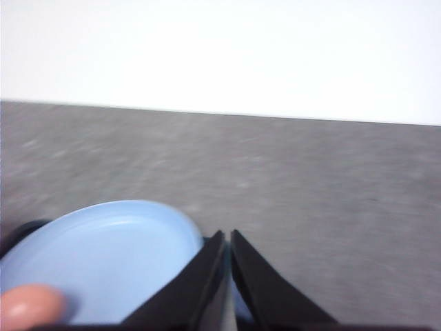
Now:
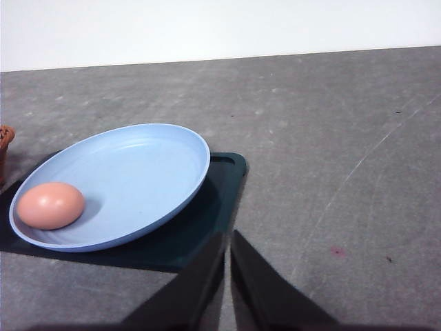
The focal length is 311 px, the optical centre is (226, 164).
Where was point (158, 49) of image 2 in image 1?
[139, 97]
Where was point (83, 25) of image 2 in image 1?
[62, 64]
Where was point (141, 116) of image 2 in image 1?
[121, 178]
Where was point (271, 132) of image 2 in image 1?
[254, 211]
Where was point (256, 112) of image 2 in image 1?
[240, 185]
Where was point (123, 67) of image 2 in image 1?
[100, 110]
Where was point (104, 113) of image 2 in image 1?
[80, 170]
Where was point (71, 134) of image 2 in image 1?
[44, 196]
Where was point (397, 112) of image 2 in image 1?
[371, 199]
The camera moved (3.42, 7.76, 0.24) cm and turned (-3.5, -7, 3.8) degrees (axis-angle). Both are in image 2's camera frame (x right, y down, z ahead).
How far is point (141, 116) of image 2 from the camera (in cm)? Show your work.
Same point in image 1: (121, 178)
Lens distortion: small
Corrected for the turn = (121, 178) rotated by (3.5, 7, -3.8) degrees = (162, 164)
Shift in y = 164 − 116 = 48 px
Pixels from centre = 164 − 164 = 0 px
Depth = (focal length × move down − pixels from centre × move ahead) / shift = (311 × 7.76 − 0 × 0.24) / 48 = (2413.36 − 0) / 48 = 2413.36 / 48 = 50.3 cm
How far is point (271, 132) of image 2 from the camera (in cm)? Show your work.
Same point in image 1: (254, 211)
Lens distortion: small
Corrected for the turn = (254, 211) rotated by (3.5, 7, -3.8) degrees = (295, 189)
Shift in y = 189 − 132 = 57 px
Pixels from centre = 189 − 164 = 25 px
Depth = (focal length × move down − pixels from centre × move ahead) / shift = (311 × 7.76 − 25 × 0.24) / 57 = (2413.36 − 6) / 57 = 2407.36 / 57 = 42.2 cm
